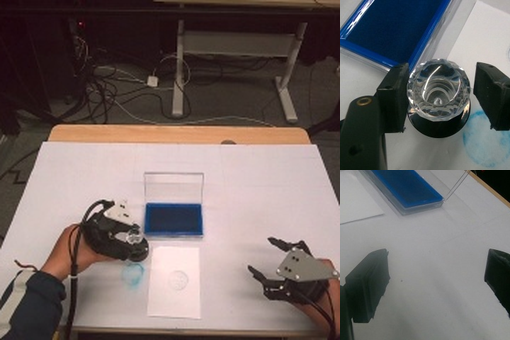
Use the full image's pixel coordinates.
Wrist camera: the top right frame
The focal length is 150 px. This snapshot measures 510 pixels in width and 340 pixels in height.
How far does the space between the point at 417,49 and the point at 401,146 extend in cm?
9.0

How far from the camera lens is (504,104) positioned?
0.08 meters

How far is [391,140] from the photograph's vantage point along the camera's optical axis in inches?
5.44

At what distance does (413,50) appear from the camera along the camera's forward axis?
14.8 centimetres

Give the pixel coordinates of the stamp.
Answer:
(438, 94)

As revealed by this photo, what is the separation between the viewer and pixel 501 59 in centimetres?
15.8

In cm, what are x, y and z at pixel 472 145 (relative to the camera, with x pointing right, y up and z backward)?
(4.2, -5.4, -13.5)

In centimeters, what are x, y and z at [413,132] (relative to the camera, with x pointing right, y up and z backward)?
(-1.0, -4.3, -14.0)

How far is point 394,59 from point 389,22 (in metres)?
0.04

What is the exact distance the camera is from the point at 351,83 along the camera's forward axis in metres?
0.15

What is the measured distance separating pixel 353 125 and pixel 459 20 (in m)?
0.16

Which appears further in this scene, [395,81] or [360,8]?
[360,8]

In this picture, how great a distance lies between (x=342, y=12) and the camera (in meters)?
0.18

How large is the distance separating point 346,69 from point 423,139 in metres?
0.10

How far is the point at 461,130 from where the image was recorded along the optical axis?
5.47 inches

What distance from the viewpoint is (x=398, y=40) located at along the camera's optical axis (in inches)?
5.98

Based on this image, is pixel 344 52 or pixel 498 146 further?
pixel 344 52

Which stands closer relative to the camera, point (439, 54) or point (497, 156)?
point (497, 156)
